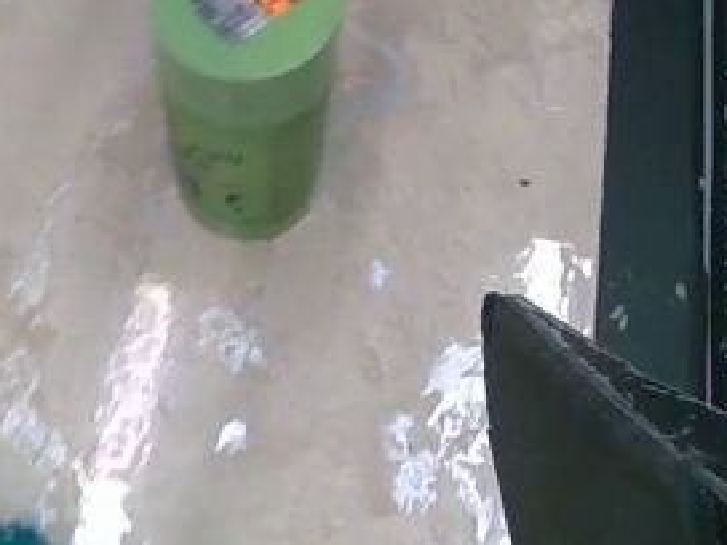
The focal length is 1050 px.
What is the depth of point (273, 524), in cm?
30.7
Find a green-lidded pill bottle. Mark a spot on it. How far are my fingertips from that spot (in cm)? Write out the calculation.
Where the fingertips would meet: at (205, 325), depth ≈ 14.8 cm
Green-lidded pill bottle: at (249, 4), depth ≈ 26.1 cm
Ahead = object depth − fingertip depth = 26.1 − 14.8 = 11.3 cm
Right of the fingertips ≈ 0.5 cm
Down from the fingertips ≈ -6.2 cm
Straight-line distance = √(ahead² + right² + down²) = √(11.3² + 0.5² + (-6.2)²) = 12.9 cm
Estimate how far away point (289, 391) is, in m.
0.325
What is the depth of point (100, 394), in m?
0.324
